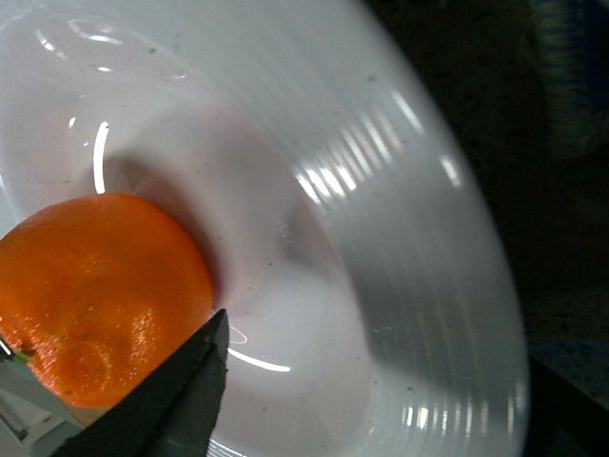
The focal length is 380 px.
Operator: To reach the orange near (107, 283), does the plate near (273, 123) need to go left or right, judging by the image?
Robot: Left.
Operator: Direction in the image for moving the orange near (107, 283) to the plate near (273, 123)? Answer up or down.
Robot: Up.
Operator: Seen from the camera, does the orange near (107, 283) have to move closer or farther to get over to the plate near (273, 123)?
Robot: Closer.
